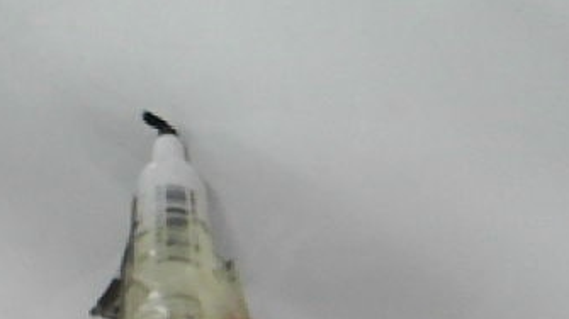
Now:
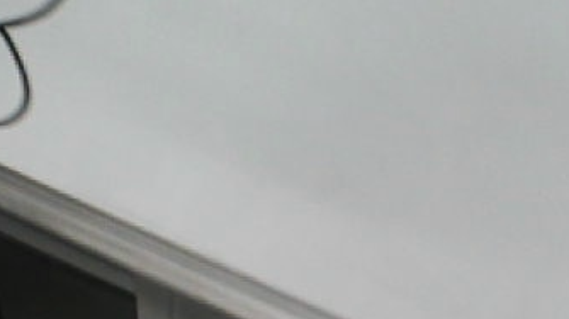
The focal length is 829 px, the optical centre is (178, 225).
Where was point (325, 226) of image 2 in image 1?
out of view
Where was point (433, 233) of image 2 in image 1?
out of view
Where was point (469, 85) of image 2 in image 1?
out of view
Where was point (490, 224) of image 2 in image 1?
out of view
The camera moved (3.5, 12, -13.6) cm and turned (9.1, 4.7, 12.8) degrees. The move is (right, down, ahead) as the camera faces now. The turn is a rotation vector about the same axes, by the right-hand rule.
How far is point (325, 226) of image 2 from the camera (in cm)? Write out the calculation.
Same point in image 1: out of view, so can't triangulate
Depth by eye ≈ 30.5 cm
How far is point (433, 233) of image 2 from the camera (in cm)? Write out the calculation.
Same point in image 1: out of view, so can't triangulate
Depth by eye ≈ 29.1 cm
